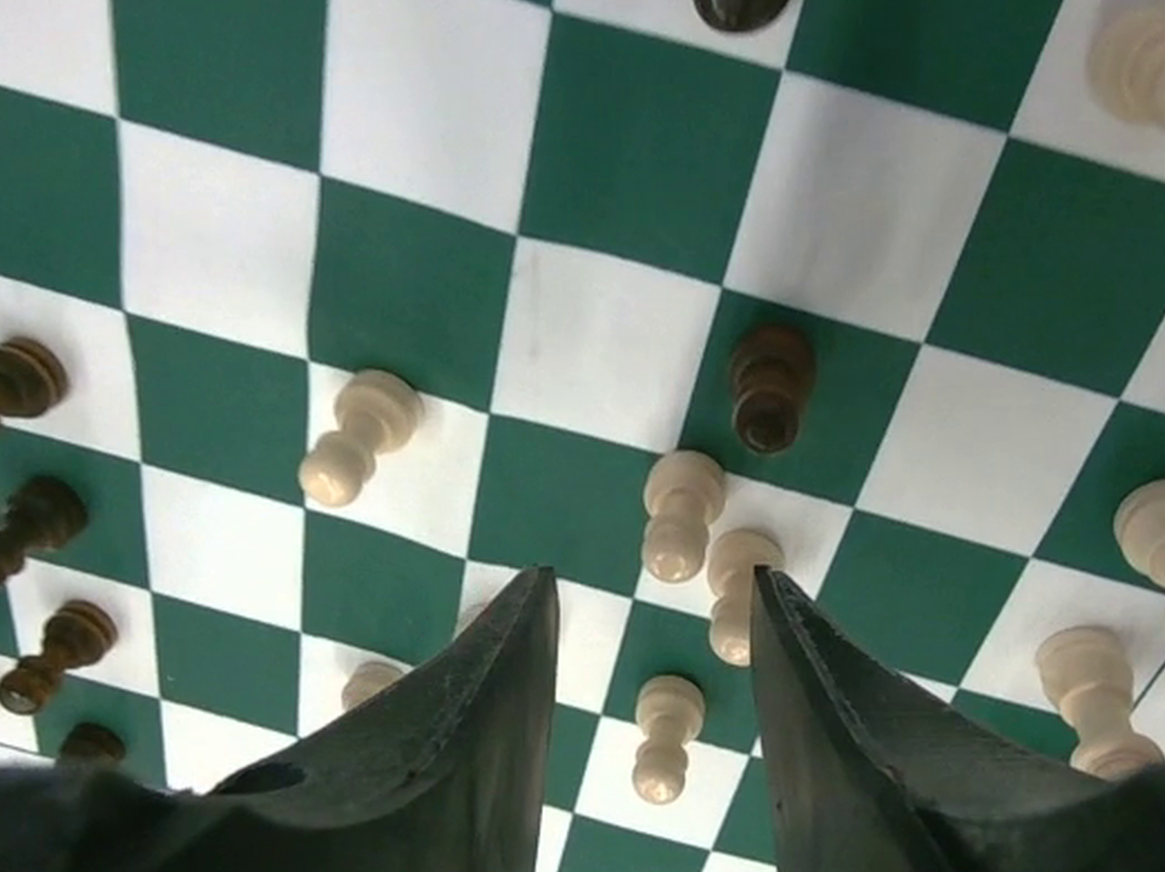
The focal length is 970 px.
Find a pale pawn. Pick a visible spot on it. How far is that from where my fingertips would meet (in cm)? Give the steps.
Where the fingertips would meet: pixel (652, 593), depth ≈ 14.9 cm
Pale pawn: pixel (376, 404), depth ≈ 18.2 cm
Ahead = object depth - fingertip depth = 18.2 - 14.9 = 3.3 cm
Right of the fingertips ≈ -5.3 cm
Down from the fingertips ≈ -3.2 cm
Total distance = sqrt(ahead^2 + right^2 + down^2) = sqrt(3.3^2 + (-5.3)^2 + (-3.2)^2) = 7.0 cm
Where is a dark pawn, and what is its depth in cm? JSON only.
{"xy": [21, 382], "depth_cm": 18.9}
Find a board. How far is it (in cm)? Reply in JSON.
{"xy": [257, 166], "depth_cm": 16.9}
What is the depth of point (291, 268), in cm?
17.8
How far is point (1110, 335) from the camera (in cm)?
16.6
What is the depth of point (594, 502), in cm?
19.7
